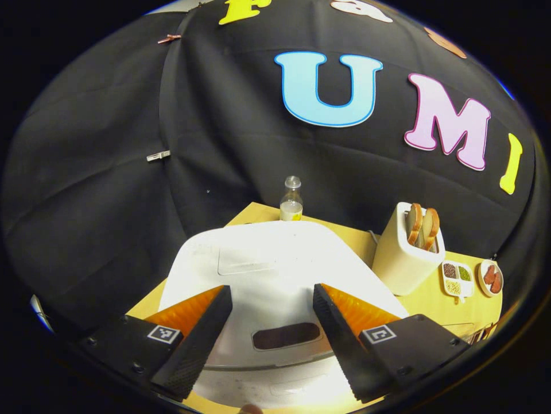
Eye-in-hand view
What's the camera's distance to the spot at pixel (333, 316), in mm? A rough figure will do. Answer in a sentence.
The spot at pixel (333, 316) appears at a camera distance of 96 mm.
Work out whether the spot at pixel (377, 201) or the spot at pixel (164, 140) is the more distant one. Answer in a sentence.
Between the spot at pixel (377, 201) and the spot at pixel (164, 140), the one lying at greater depth is the spot at pixel (164, 140).
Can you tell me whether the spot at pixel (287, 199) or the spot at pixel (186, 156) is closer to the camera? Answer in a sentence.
Weighing the spot at pixel (287, 199) against the spot at pixel (186, 156) for camera distance, the nearer is the spot at pixel (287, 199).
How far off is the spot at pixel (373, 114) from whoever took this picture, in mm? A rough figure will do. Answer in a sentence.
The spot at pixel (373, 114) has a depth from the camera of 413 mm.
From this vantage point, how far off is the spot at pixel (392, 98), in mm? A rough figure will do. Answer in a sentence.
The range from the camera to the spot at pixel (392, 98) is 357 mm.
